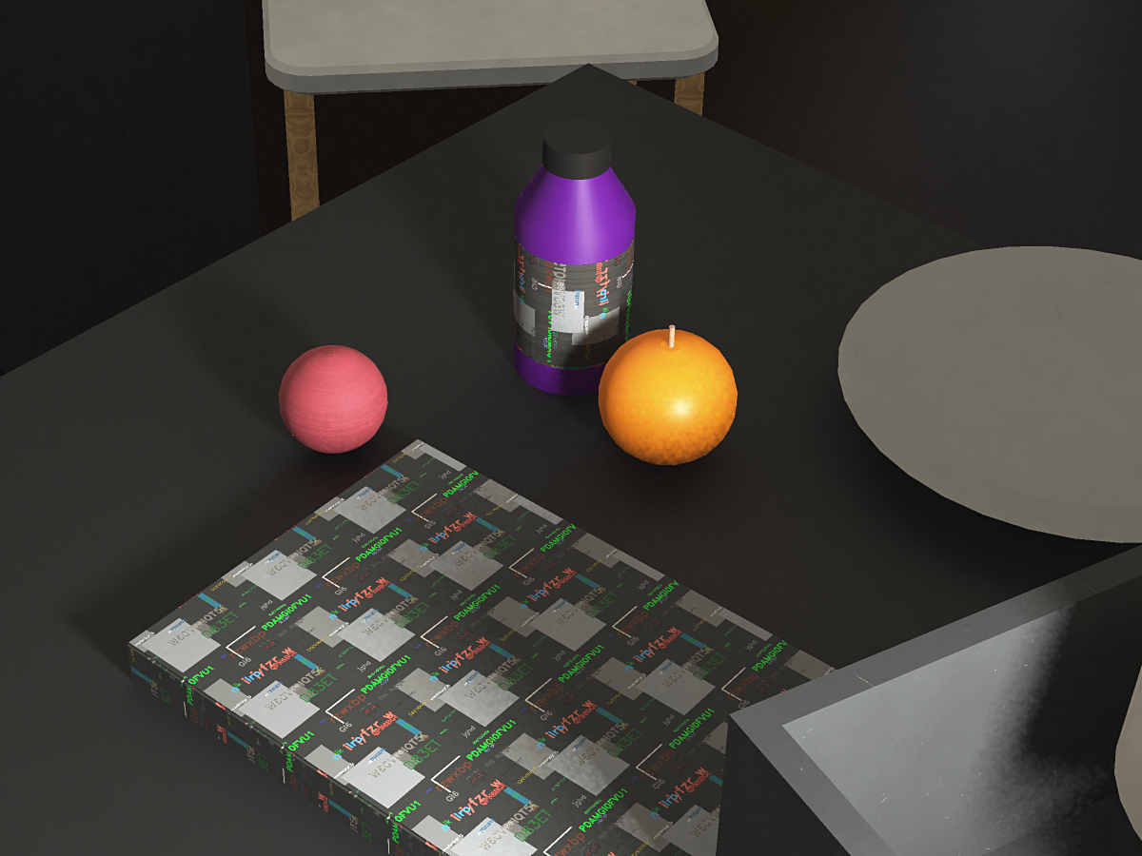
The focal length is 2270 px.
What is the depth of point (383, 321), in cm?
108.5
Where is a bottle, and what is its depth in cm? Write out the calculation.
Position in the image: (572, 262)
Opposite edges: (568, 395), (578, 119)
Size in pixels = sqrt((578 - 568)^2 + (395 - 119)^2) = 276 px
Real size ≈ 12.9 cm
Distance = focal length * real size / size in pixels = 2270 * 12.9 / 276 = 106.1 cm
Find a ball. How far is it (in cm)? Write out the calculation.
Position in the image: (333, 398)
Opposite edges: (333, 345), (333, 453)
Size in pixels = 453 - 345 = 108 px
Real size ≈ 4.7 cm
Distance = focal length * real size / size in pixels = 2270 * 4.7 / 108 = 98.8 cm
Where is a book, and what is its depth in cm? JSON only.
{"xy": [470, 673], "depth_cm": 87.1}
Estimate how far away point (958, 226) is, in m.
2.787
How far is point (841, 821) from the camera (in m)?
0.684
